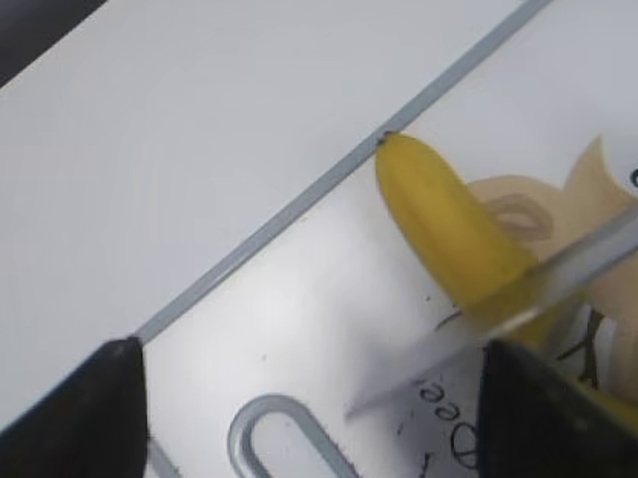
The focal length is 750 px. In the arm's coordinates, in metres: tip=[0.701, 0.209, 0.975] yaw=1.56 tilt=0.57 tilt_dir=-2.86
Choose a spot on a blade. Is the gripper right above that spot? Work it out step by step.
Blade: at (600, 256)
Going straight down, the gripper lands at: (387, 361)
Gap right in the picture ≈ 0.084 m
Gap up in the picture ≈ 0.042 m
Picture right, in the arm's axes = (cos(yaw), sin(yaw)) = (cos(1.56), sin(1.56)) = (0.011, 1.000)
Picture up, in the arm's axes = (-sin(yaw), cos(yaw)) = (-1.000, 0.011)
Move = gap right × picture right + gap up × picture up = 0.084 × (0.011, 1.000) + 0.042 × (-1.000, 0.011) = (-0.041, 0.084) m
Goal = tip + move = (0.701, 0.209) + (-0.041, 0.084) = (0.660, 0.293) m
Length of the move = √((-0.041)² + 0.084²) = 0.093 m
Lined up (within 0.02 m)? 0.093 ≥ 0.02, so no
